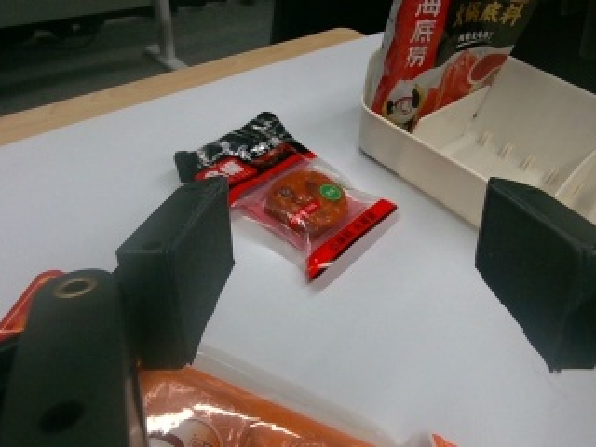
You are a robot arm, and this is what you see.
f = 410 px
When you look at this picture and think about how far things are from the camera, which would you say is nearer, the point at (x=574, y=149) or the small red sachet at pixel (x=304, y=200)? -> small red sachet at pixel (x=304, y=200)
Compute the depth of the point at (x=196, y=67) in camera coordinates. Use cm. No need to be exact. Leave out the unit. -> 50
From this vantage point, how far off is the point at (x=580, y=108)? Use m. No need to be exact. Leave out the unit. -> 0.34
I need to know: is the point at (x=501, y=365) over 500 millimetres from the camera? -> No
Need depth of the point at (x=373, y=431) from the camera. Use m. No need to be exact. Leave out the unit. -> 0.21
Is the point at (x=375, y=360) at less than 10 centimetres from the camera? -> No
